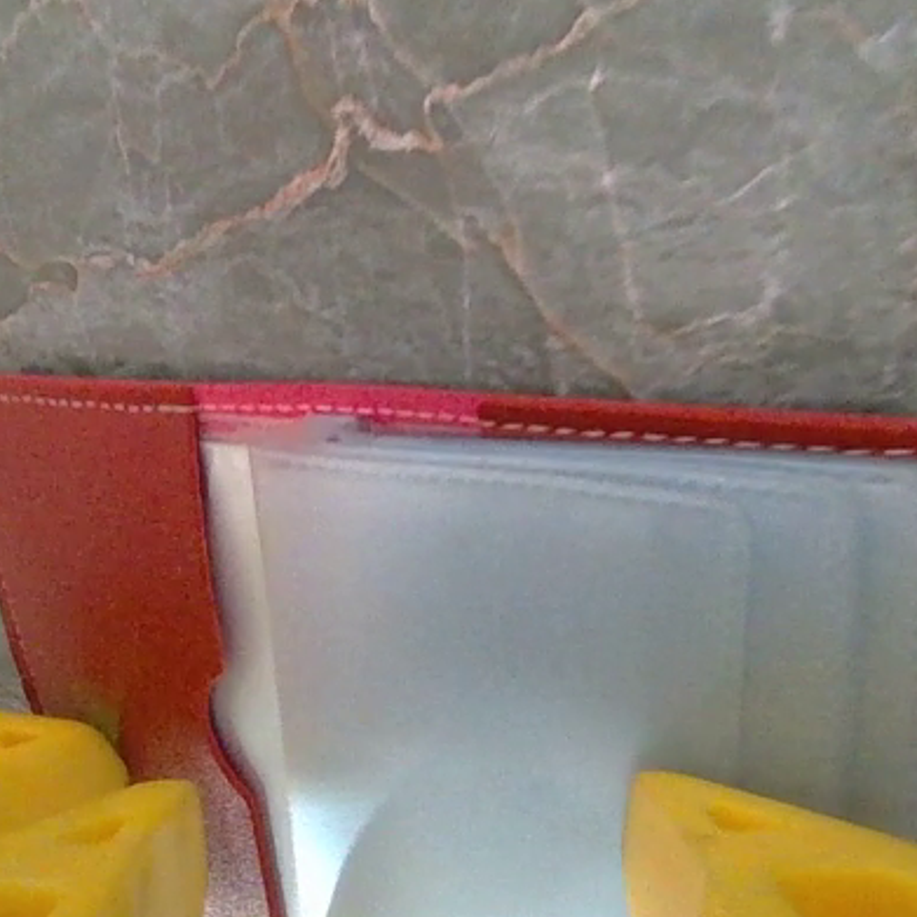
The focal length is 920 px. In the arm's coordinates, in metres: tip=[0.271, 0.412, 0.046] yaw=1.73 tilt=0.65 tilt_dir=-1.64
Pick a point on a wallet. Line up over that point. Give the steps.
Wallet: pixel (399, 617)
Going straight down, the gripper lands at: (493, 739)
Gap right in the image ≈ -0.013 m
Gap up in the image ≈ 0.012 m
Image right, in the arm's axes = (cos(yaw), sin(yaw)) = (cos(1.73), sin(1.73)) = (-0.159, 0.987)
Image up, in the arm's axes = (-sin(yaw), cos(yaw)) = (-0.987, -0.159)
Move = gap right · image right + gap up · image up = -0.013 · (-0.159, 0.987) + 0.012 · (-0.987, -0.159) = (-0.010, -0.015) m
New position = tip + move = (0.271, 0.412) + (-0.010, -0.015) = (0.261, 0.397) m
Distance to move = √((-0.010)² + (-0.015)²) = 0.018 m
Lined up before moving (within 0.02 m)? 0.018 < 0.02, so yes
